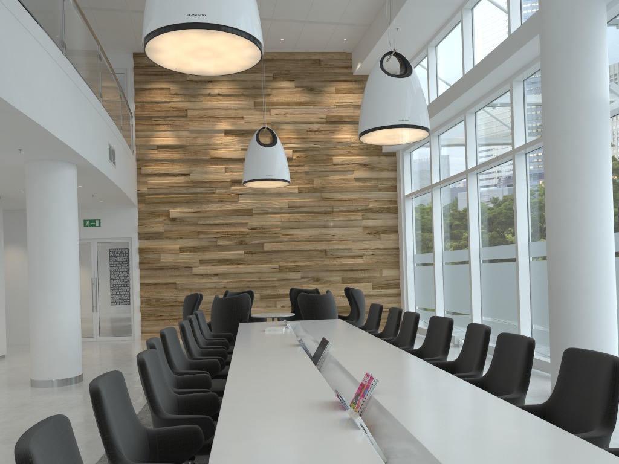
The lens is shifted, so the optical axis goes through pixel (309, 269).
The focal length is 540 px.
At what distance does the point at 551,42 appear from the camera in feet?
18.6

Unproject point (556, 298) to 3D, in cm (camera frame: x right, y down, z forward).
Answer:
(263, 32, 571)

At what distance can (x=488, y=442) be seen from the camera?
2170mm

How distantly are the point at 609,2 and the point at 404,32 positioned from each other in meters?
5.28

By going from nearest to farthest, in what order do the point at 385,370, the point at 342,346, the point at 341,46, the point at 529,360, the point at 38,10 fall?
1. the point at 529,360
2. the point at 385,370
3. the point at 342,346
4. the point at 38,10
5. the point at 341,46

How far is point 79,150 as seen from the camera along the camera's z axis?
705 cm

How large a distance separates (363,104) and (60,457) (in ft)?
18.2

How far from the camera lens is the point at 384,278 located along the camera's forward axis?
12874mm

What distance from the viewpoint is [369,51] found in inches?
458

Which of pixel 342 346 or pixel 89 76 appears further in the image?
pixel 89 76

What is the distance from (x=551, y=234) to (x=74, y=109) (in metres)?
5.97

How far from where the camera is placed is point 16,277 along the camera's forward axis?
483 inches

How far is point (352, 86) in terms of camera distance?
12.9 meters

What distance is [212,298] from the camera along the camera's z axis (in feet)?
41.2

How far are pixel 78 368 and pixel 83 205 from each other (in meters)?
5.46

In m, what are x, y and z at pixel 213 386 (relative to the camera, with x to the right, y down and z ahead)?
(-0.86, 1.05, 4.82)

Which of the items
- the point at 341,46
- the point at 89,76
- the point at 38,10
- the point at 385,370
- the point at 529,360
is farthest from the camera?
the point at 341,46

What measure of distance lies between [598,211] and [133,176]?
955 cm

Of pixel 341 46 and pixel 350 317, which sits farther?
pixel 341 46

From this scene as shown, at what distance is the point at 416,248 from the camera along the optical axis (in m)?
12.4

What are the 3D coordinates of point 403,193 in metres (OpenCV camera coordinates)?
(2.22, -1.80, 12.68)

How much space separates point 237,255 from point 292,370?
350 inches

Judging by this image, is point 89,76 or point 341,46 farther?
point 341,46
